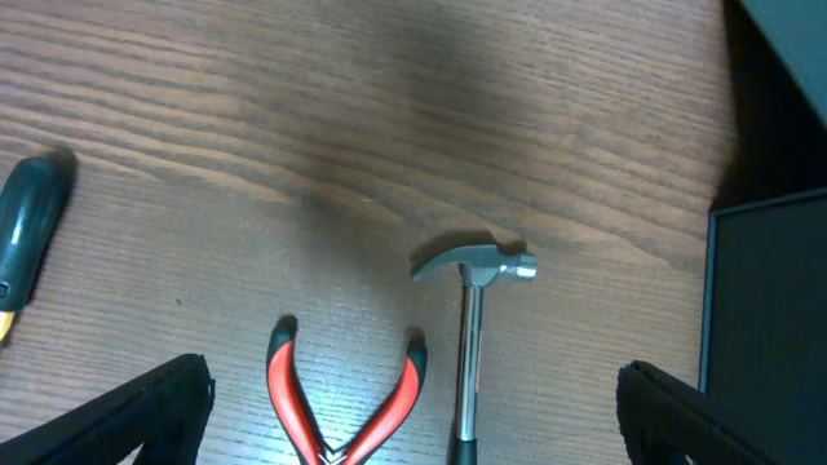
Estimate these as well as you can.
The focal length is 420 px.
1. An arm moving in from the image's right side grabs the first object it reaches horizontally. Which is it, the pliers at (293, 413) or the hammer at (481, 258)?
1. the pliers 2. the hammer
2
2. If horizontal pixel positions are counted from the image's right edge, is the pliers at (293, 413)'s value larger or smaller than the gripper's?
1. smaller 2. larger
2
